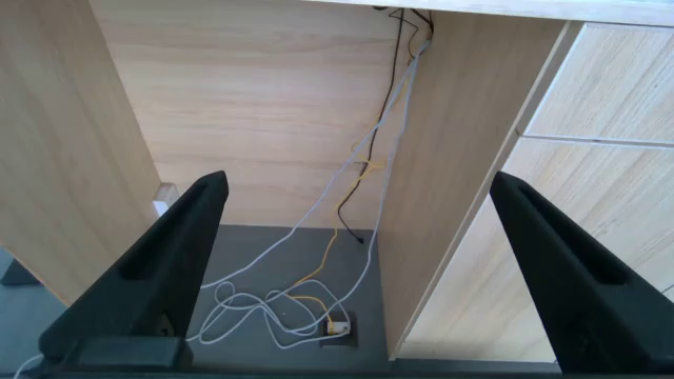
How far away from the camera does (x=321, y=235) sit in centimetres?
122.3

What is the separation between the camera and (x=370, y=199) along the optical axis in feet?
3.750

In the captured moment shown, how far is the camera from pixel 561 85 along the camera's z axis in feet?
1.156

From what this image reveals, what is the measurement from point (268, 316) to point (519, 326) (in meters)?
0.665

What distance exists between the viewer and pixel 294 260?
3.811 feet

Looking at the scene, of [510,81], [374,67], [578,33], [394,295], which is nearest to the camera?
[578,33]

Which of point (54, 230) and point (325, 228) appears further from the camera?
point (325, 228)

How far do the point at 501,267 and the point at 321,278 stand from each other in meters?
0.641

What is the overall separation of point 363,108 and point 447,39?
303 mm

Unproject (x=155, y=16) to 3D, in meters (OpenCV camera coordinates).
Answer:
(-0.392, -0.396, 0.763)

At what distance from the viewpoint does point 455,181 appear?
23.08 inches

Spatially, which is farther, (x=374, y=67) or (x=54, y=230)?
(x=374, y=67)

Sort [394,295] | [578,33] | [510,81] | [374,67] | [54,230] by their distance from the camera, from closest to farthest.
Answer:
[578,33] → [510,81] → [54,230] → [374,67] → [394,295]

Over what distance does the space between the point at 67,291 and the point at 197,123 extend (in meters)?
0.484

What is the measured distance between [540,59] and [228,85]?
27.96 inches

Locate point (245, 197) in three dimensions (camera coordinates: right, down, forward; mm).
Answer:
(-295, -4, 1153)

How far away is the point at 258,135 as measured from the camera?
98.0cm

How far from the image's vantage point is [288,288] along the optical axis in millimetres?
1103

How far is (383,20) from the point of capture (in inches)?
29.84

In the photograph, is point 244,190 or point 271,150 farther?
point 244,190

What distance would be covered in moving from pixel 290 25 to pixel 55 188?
22.41 inches

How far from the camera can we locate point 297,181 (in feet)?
3.615

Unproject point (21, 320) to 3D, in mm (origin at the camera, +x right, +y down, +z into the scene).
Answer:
(-887, 340, 1009)
